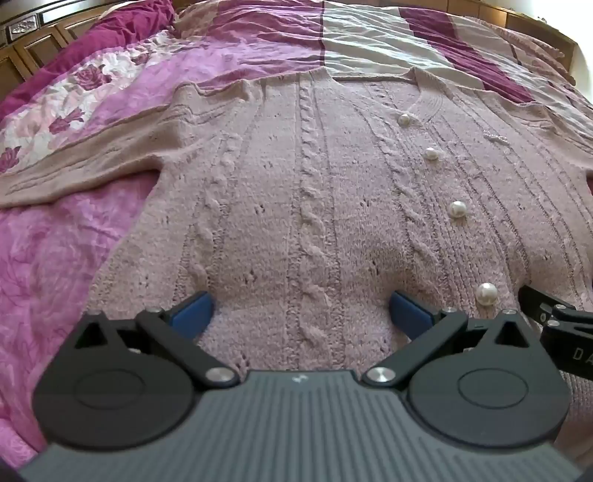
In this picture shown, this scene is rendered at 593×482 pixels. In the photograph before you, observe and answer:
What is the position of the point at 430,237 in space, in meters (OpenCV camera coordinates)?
(0.081, 0.006, 0.159)

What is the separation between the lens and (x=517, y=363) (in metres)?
0.05

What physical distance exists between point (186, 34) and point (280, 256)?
1097 mm

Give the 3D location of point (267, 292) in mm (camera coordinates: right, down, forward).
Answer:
(-18, 34, 141)

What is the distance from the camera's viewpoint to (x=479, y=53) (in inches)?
22.04

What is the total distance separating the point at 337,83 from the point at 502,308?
333mm

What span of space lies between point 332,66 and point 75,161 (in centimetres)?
41.6

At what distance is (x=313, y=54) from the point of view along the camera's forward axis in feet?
1.48

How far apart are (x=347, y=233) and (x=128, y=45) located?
102.2 centimetres

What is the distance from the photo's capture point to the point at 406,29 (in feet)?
2.10

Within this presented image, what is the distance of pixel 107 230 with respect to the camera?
0.558ft

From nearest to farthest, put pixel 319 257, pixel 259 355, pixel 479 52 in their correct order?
pixel 259 355 < pixel 319 257 < pixel 479 52

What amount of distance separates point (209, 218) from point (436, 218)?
5.98 inches

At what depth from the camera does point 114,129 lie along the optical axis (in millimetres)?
280

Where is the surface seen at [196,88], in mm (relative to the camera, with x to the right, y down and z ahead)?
(-136, -181, 307)

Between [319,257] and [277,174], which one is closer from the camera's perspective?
[319,257]

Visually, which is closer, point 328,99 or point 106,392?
point 106,392

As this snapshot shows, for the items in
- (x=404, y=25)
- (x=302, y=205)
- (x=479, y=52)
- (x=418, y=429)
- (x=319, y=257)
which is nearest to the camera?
(x=418, y=429)

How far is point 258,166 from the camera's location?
0.704 feet

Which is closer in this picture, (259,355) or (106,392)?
(106,392)

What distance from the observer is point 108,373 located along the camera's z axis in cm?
4.7

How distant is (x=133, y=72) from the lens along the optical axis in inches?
21.24

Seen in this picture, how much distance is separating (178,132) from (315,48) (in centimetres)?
40.5
